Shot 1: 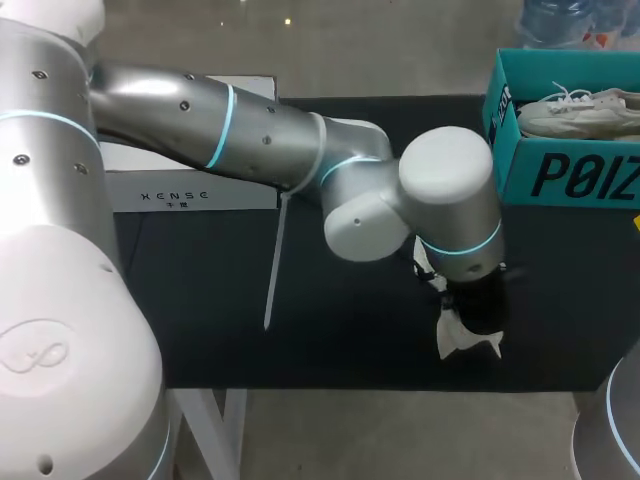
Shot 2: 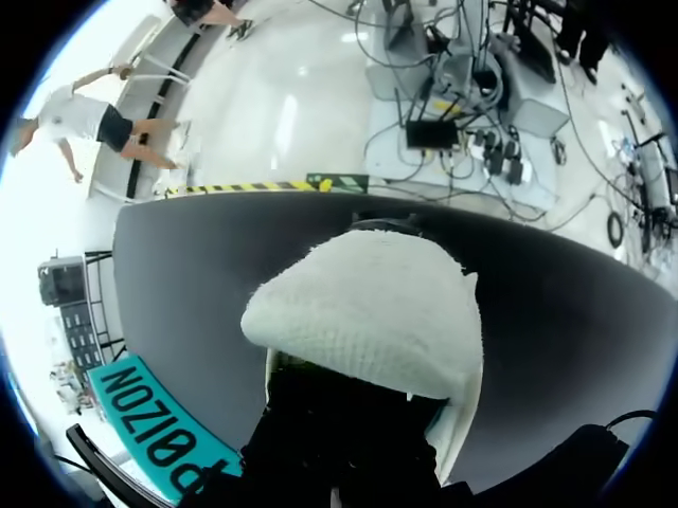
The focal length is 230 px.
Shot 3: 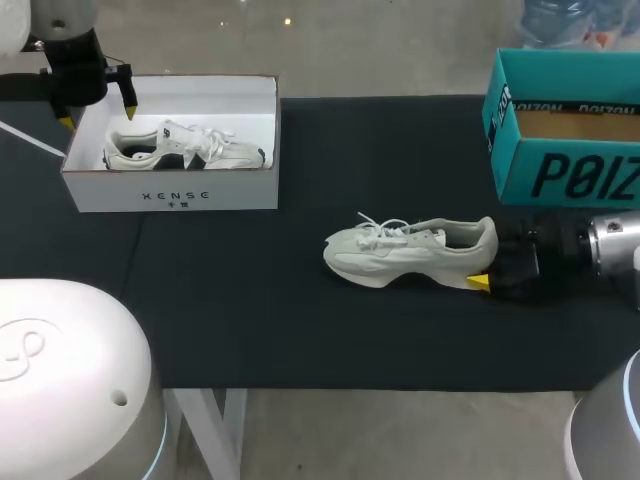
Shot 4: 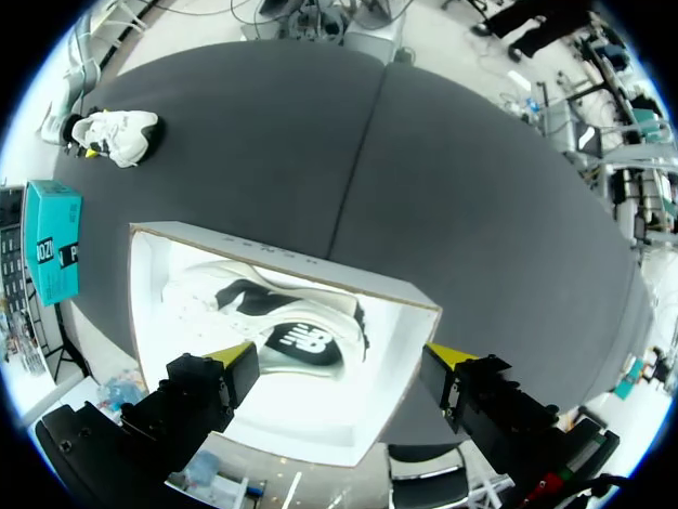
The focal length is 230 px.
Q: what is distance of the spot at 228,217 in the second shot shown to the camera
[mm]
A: 183
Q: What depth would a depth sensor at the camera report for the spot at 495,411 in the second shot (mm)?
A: 114
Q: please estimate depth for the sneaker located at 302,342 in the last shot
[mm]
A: 259
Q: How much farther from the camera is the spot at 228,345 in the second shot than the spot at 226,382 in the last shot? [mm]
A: 122
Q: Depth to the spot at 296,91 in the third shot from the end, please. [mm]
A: 988
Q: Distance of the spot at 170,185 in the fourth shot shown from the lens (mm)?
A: 288
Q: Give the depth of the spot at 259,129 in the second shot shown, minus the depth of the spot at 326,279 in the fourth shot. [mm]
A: 865
